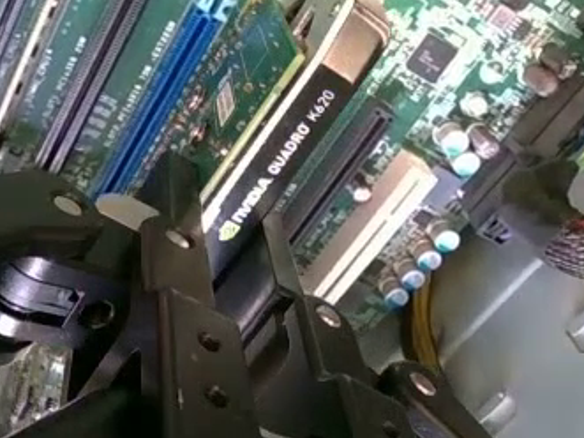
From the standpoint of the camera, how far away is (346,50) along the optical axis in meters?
0.126

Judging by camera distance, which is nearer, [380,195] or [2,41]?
[2,41]

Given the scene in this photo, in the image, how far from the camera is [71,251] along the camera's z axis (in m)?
0.102

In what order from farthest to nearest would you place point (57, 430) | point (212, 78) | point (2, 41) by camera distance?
point (2, 41) → point (212, 78) → point (57, 430)

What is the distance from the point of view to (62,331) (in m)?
0.104

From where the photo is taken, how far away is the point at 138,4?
0.190m

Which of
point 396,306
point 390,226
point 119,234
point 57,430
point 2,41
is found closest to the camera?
point 57,430

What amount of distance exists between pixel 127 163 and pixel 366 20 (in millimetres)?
107

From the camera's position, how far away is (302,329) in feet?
0.390

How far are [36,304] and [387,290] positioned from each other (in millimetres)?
169

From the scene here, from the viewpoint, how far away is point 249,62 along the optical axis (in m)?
0.146

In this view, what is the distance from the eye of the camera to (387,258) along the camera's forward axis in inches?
9.87

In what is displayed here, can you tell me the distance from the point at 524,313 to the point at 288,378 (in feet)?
0.438

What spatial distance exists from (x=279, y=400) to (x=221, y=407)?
3.1 cm

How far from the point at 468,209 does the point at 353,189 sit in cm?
3.8

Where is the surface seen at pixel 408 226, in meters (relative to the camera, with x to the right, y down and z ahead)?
(0.038, 0.003, 0.246)

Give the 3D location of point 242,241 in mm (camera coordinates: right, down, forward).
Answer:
(-10, 4, 138)

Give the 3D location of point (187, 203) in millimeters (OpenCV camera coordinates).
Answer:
(-19, -3, 129)

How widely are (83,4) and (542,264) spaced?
0.515 feet

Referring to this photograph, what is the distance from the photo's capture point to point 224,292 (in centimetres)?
13.9

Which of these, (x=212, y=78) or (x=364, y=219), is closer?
(x=212, y=78)

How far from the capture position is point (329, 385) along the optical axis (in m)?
0.100

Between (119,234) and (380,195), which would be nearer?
(119,234)
